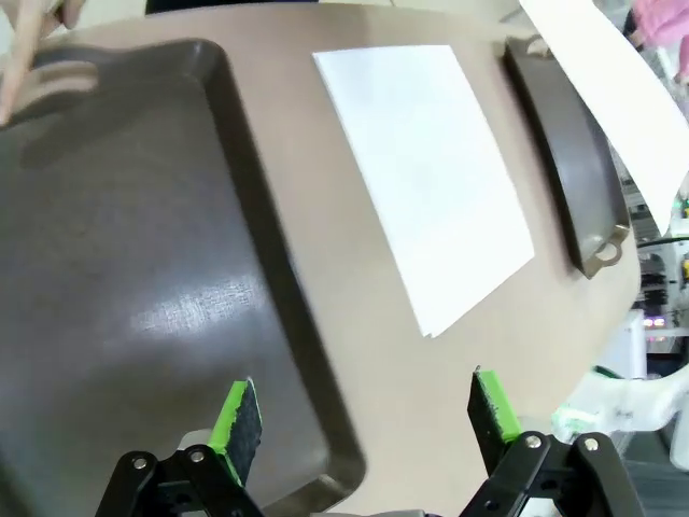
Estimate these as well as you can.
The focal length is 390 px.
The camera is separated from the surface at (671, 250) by 154.5 cm.
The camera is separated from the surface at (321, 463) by 29.6 cm.
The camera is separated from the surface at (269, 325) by 28.7 cm.
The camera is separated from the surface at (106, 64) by 22.3 cm.
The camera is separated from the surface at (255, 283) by 28.5 cm.
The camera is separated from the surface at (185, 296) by 25.8 cm.
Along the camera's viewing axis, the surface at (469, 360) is 39.8 cm out.
